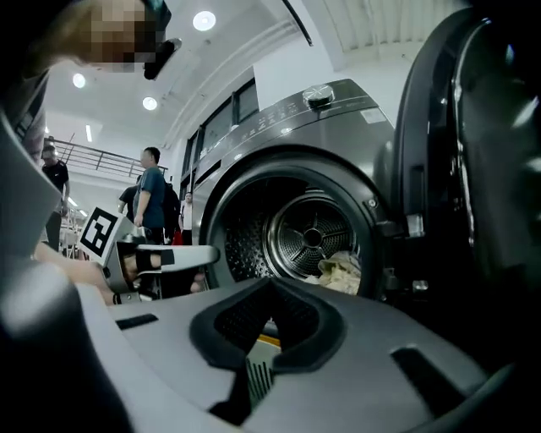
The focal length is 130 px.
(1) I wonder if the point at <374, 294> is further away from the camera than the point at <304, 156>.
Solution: No.
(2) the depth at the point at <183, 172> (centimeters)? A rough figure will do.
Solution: 376 cm.
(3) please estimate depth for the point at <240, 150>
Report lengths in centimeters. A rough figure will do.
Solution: 29 cm.
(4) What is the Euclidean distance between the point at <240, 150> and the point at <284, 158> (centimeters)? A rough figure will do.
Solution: 12 cm.
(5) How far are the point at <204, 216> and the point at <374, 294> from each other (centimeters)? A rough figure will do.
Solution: 43 cm.
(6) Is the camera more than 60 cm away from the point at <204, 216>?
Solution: No.
